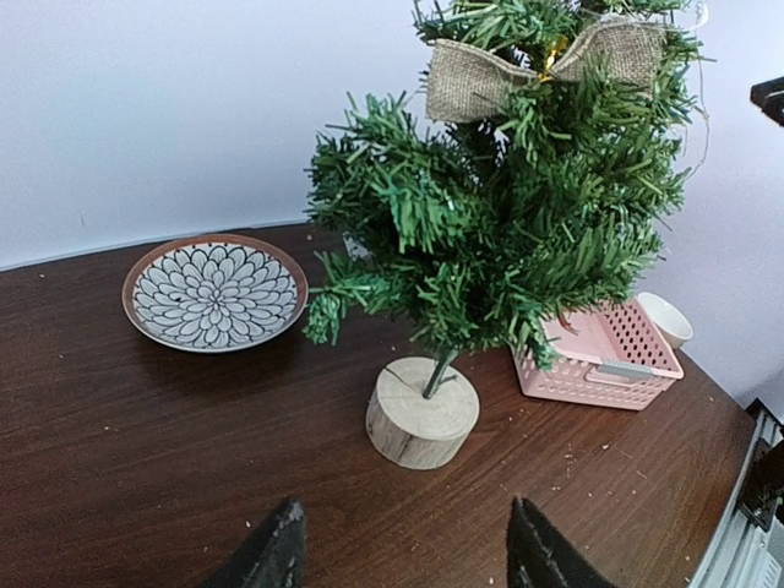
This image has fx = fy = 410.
- To find the patterned bowl near [208, 293] in a copy of this photo flipped top-to-bottom, should you look on the left or right?
- left
- Would pulling the patterned bowl near [208, 293] to the right bring it closer to the centre of the photo?
- yes
